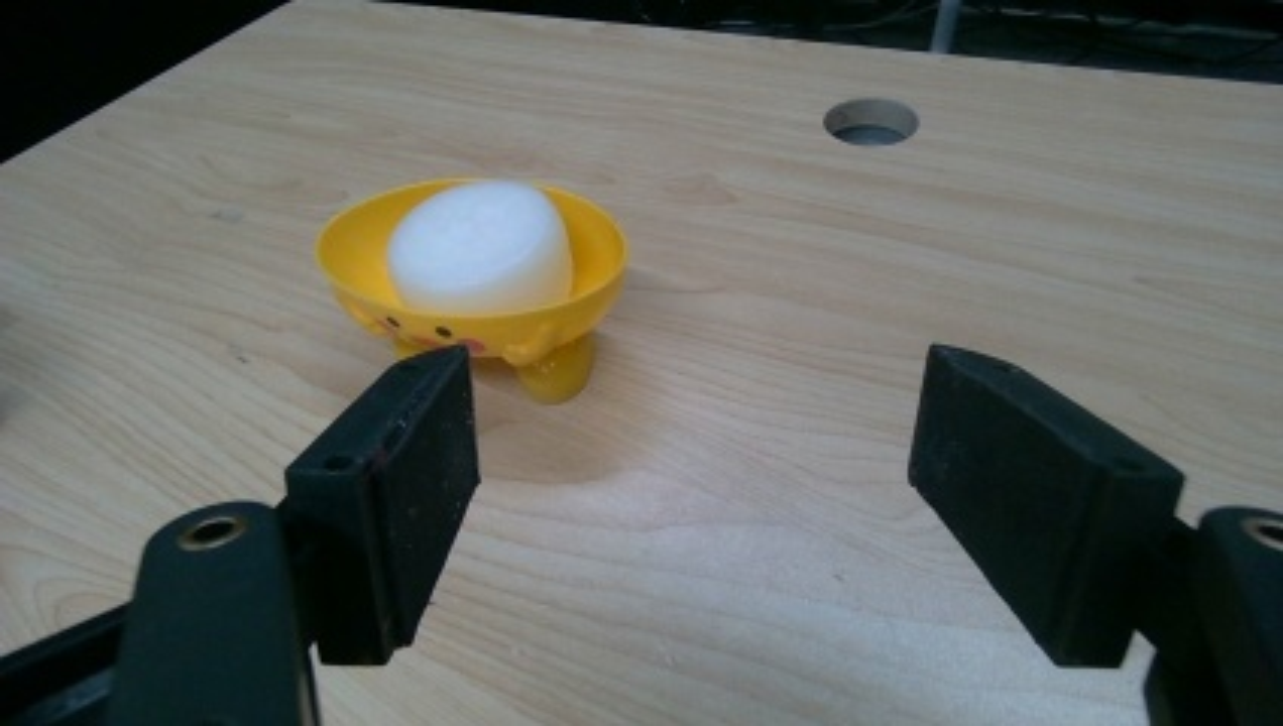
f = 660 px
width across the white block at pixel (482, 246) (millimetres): 63
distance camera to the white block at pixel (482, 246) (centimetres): 22.6
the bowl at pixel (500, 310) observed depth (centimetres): 22.3
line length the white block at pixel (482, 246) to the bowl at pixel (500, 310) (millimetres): 23
